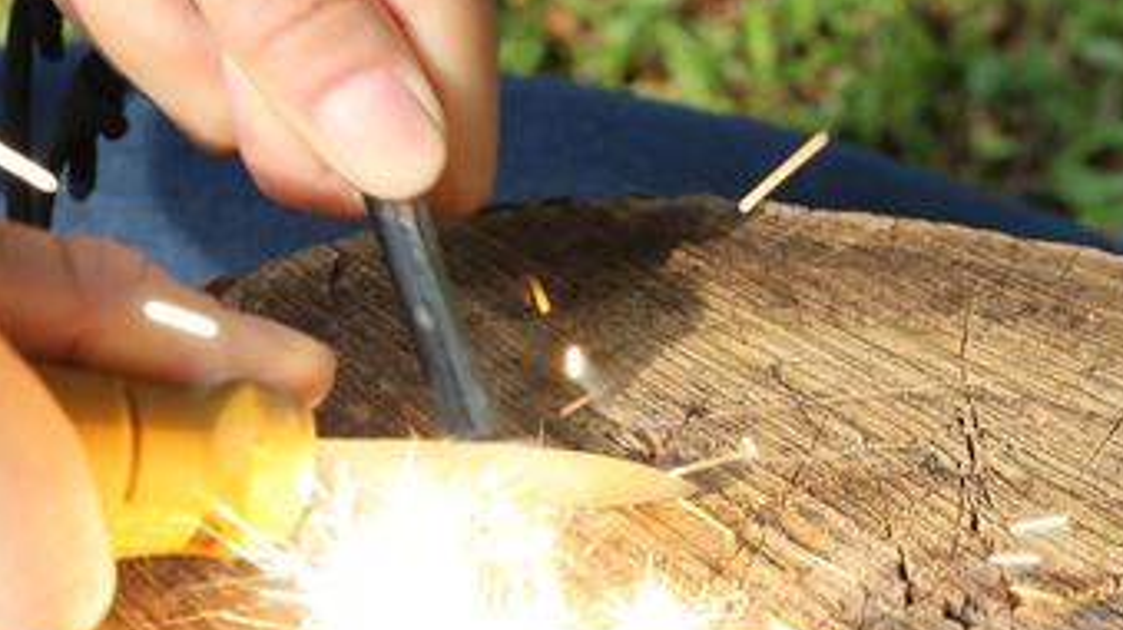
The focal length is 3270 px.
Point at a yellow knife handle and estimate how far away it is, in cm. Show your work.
Pixel: (190, 462)
Endpoints: (41, 376), (306, 495)
Size in the image = sqrt((306 - 41)**2 + (495 - 376)**2) = 290 px
True size ~ 4.0 cm
Distance = focal length * true size / size in the image = 3270 * 4.0 / 290 = 45.1 cm
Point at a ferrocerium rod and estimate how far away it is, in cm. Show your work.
Pixel: (432, 316)
Endpoints: (392, 200), (475, 436)
Size in the image = sqrt((475 - 392)**2 + (436 - 200)**2) = 250 px
True size ~ 3.9 cm
Distance = focal length * true size / size in the image = 3270 * 3.9 / 250 = 51.0 cm
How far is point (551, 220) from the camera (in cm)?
56.9
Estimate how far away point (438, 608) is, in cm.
48.0
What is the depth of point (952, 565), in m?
0.478
